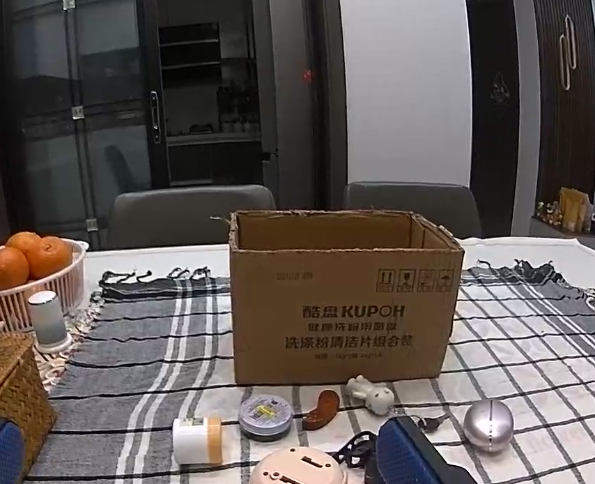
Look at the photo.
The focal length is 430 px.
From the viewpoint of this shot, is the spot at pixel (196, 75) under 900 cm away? yes
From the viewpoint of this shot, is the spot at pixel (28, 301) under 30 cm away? no
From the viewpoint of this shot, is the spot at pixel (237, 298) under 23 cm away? no
